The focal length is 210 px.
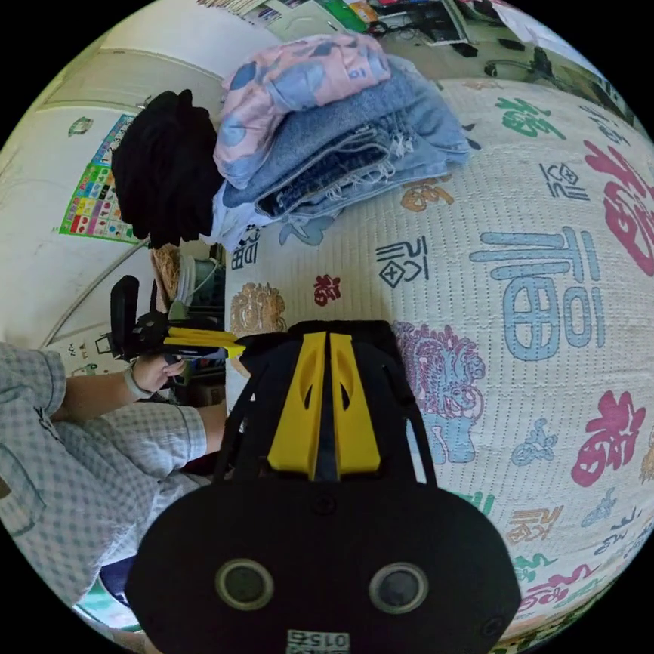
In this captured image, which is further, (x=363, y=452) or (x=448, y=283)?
(x=448, y=283)

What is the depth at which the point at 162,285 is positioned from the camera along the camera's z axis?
0.86 m

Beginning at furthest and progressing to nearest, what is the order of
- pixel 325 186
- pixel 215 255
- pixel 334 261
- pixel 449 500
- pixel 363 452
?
pixel 215 255 → pixel 334 261 → pixel 325 186 → pixel 363 452 → pixel 449 500

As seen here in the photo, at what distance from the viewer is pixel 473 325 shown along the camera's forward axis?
7.41 inches

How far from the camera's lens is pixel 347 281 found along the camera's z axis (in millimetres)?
275

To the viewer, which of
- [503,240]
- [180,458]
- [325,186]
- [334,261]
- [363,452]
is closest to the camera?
[363,452]

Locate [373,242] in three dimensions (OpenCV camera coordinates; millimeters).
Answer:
(58, -107, 254)

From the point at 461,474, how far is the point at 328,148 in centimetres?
37.9

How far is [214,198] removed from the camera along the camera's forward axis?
0.27 metres

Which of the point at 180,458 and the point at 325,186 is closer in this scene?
the point at 325,186

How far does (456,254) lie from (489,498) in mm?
290

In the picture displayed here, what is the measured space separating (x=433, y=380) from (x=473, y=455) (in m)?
0.10

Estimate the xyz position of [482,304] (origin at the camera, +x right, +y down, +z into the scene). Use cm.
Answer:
(16.0, -2.5, 18.3)

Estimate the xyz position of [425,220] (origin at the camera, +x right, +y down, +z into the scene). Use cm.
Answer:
(11.3, -12.5, 21.4)

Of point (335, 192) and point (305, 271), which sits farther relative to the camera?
point (305, 271)

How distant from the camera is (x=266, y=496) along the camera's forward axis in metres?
0.04

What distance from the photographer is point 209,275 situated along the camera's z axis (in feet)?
3.42

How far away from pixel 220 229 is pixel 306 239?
17.6 cm

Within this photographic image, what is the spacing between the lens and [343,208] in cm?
28.1

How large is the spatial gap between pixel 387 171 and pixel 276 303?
0.845ft

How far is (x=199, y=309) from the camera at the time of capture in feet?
3.28

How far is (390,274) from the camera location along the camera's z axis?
0.24 metres

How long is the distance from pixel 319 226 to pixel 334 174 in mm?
103
